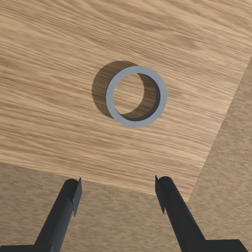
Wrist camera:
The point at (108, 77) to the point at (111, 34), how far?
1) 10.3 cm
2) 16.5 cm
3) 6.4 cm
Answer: 3
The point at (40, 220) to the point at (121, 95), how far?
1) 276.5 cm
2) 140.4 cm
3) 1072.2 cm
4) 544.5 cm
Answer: 2
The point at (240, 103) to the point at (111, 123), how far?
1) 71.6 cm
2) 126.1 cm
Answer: 2
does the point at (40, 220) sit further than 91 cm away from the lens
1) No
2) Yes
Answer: 2
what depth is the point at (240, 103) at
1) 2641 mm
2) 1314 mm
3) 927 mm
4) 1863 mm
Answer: 2
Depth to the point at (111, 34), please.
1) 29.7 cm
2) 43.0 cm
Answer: 1
